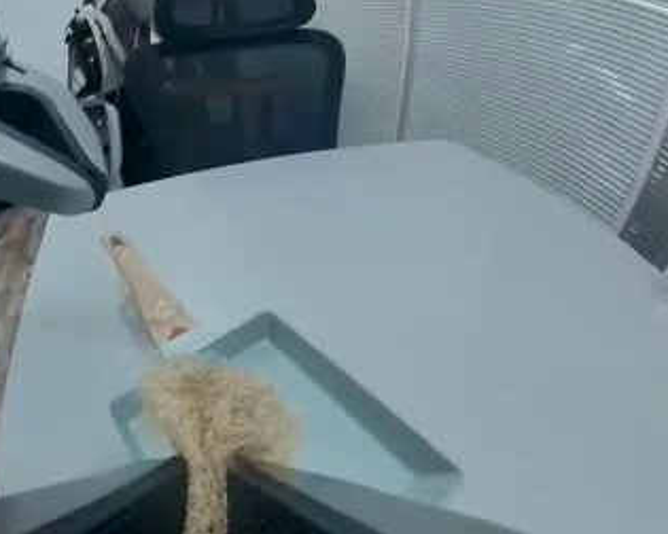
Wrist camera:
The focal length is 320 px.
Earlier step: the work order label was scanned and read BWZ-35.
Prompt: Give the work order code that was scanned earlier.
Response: BWZ-35

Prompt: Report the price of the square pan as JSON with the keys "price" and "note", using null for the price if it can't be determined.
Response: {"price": null, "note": "The price can't be told from the photo."}

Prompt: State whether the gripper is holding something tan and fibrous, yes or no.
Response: Yes, it is.

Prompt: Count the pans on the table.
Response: One pan

Prompt: How much distance separates the camera from the pan at (348, 407), in centimetres?
Response: About 23.0 centimetres.

Prompt: Determine whether pixel (85, 412) or the scrubber at (213, 407) is closer to the camera.
Response: The scrubber at (213, 407).

